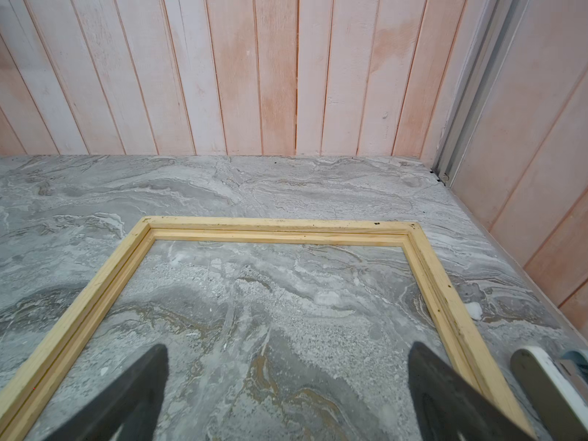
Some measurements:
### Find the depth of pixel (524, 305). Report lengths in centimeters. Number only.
24.0

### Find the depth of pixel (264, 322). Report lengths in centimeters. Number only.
21.9

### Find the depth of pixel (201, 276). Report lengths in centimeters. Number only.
25.7

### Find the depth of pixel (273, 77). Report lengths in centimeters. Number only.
41.5

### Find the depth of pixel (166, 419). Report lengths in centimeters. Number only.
16.6

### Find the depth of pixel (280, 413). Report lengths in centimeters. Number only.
17.0

